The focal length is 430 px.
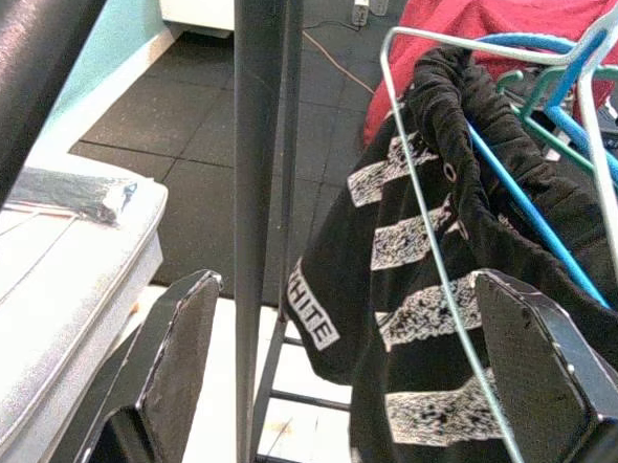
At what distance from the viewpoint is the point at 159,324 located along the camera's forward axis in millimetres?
82

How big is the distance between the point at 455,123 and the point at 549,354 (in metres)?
0.189

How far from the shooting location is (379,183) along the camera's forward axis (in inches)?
14.29

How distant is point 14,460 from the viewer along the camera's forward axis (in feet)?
1.774

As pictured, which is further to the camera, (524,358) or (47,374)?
(47,374)

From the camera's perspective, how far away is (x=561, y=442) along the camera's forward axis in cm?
7.1

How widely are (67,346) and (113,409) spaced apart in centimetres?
65.0

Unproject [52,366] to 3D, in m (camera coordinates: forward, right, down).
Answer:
(0.589, -0.353, 0.186)

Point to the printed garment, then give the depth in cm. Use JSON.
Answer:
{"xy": [439, 232], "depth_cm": 27.7}

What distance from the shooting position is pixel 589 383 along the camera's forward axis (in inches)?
2.66

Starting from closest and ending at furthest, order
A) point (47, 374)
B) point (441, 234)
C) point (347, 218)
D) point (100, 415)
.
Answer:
point (100, 415)
point (441, 234)
point (347, 218)
point (47, 374)

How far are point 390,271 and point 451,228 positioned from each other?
8.4cm

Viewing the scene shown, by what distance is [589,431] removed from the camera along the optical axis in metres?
0.065

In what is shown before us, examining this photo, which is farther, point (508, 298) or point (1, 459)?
point (1, 459)

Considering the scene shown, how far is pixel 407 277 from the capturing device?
12.53 inches

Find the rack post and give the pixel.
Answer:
(262, 189)

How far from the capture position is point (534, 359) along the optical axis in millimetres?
80

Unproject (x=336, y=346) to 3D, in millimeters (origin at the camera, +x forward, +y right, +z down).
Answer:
(454, 30, 122)

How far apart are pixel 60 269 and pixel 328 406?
0.550 meters
